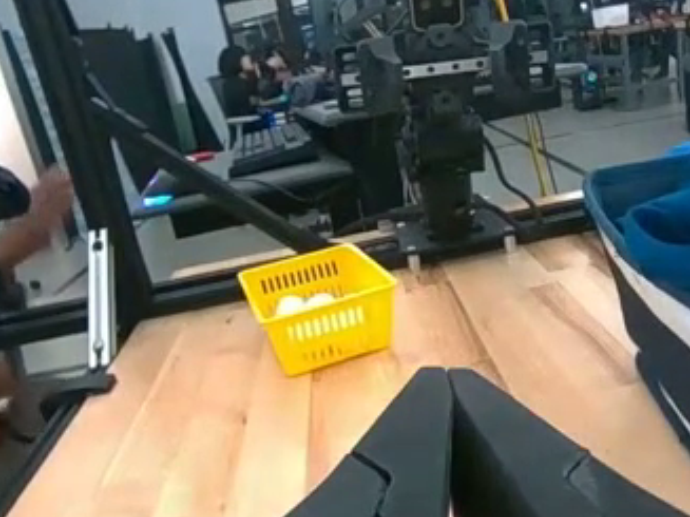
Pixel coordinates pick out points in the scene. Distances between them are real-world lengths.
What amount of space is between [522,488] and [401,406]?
0.024 meters

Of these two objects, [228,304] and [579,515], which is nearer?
[579,515]

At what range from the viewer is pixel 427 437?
0.078 m

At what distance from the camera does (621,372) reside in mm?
452

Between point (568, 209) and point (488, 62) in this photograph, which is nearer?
point (488, 62)

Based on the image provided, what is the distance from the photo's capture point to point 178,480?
0.446 metres

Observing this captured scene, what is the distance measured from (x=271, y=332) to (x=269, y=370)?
51 mm

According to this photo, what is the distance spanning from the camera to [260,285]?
654 mm

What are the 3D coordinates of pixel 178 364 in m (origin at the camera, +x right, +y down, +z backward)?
(-0.150, 0.096, -0.628)

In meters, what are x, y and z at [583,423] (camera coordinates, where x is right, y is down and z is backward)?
(0.146, 0.101, -0.406)

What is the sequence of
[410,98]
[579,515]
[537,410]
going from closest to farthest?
[579,515] < [537,410] < [410,98]

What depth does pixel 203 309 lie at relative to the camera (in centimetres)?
76.6

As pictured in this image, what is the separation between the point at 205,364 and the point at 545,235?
15.61 inches

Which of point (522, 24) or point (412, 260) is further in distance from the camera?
point (412, 260)

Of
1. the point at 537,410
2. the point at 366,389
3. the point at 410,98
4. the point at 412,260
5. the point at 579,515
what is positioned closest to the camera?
the point at 579,515

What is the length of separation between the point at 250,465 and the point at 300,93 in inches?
41.20

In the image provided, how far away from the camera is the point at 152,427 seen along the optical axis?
1.707ft

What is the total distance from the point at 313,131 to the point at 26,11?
646 mm

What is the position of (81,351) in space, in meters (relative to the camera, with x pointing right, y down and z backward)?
(-0.269, 0.096, -0.715)

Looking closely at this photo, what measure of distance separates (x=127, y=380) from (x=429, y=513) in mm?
596

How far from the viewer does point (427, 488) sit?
0.215 ft

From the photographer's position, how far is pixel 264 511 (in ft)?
1.290

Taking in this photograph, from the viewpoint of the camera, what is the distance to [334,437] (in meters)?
0.451
